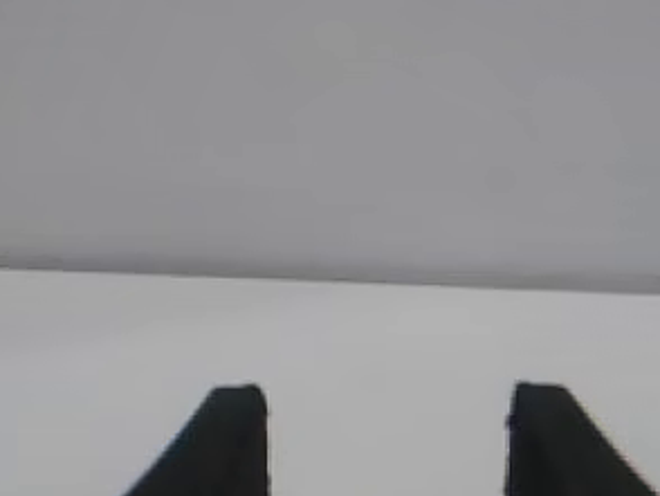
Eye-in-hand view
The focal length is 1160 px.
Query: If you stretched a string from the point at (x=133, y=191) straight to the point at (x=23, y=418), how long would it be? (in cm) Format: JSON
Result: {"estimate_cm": 11.6}
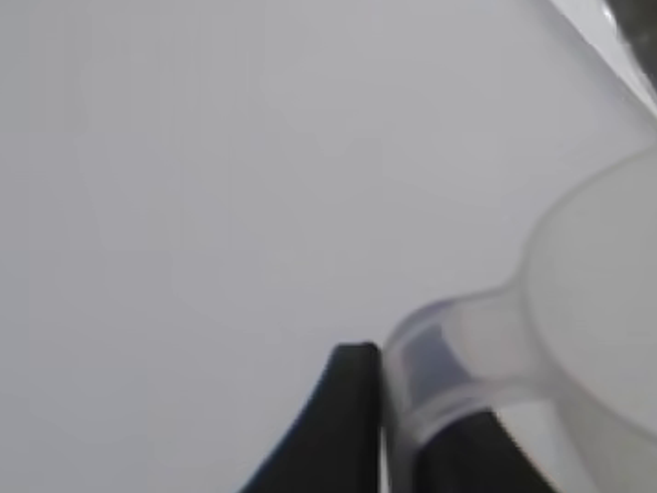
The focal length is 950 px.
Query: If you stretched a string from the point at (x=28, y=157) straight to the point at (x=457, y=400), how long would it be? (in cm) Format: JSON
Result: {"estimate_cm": 40.4}
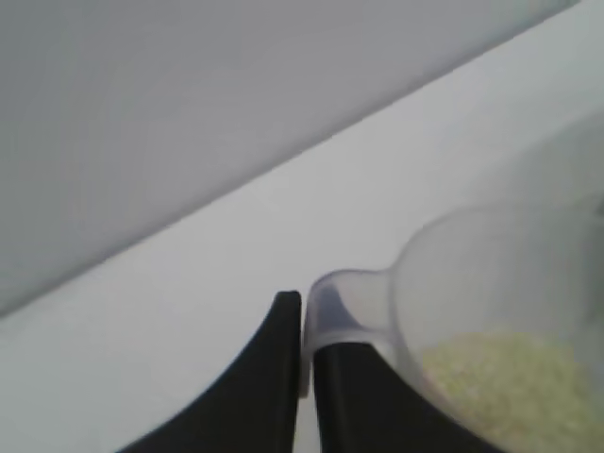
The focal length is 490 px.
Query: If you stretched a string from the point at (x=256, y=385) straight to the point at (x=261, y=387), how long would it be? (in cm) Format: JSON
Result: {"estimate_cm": 0.1}
